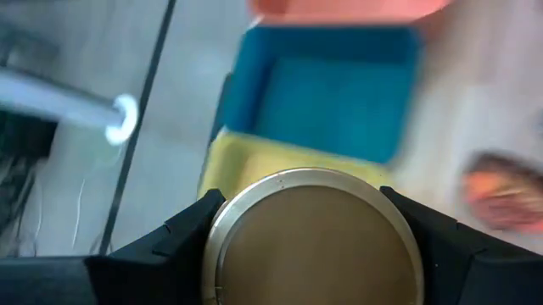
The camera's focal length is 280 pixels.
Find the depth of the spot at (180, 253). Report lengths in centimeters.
6.3
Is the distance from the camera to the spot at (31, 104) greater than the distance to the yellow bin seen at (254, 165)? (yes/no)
Yes.
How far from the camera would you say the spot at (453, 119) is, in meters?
0.276
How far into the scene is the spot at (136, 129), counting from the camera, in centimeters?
187.2
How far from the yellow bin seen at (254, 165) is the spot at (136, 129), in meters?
1.777
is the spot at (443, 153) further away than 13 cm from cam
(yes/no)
Yes.
